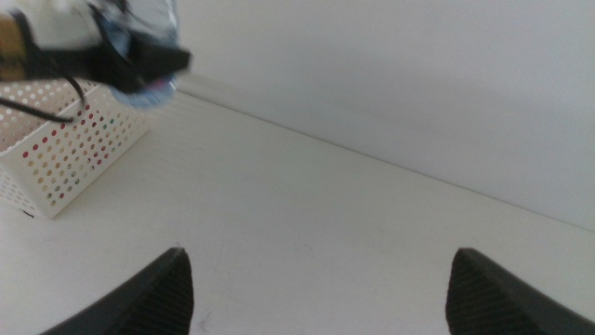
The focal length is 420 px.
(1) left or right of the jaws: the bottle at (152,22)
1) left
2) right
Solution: 1
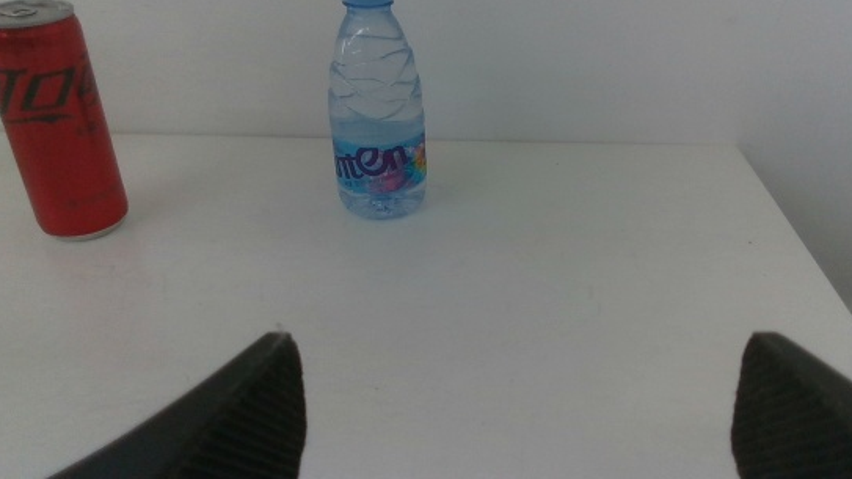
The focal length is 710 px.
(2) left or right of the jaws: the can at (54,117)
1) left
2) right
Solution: 1
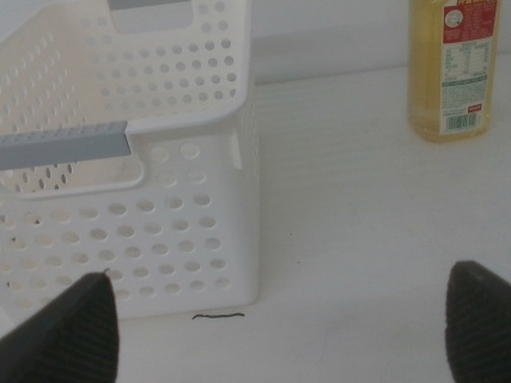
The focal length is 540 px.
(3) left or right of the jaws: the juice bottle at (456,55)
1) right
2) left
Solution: 1
